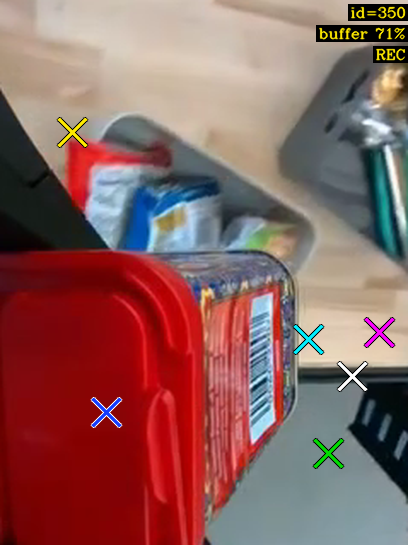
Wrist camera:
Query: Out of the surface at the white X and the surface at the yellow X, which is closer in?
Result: the surface at the yellow X
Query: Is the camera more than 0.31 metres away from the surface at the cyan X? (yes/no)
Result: yes
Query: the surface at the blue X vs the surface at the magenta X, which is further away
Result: the surface at the magenta X
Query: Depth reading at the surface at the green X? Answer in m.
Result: 1.811 metres
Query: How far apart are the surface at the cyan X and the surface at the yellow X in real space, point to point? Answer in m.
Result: 0.316 metres
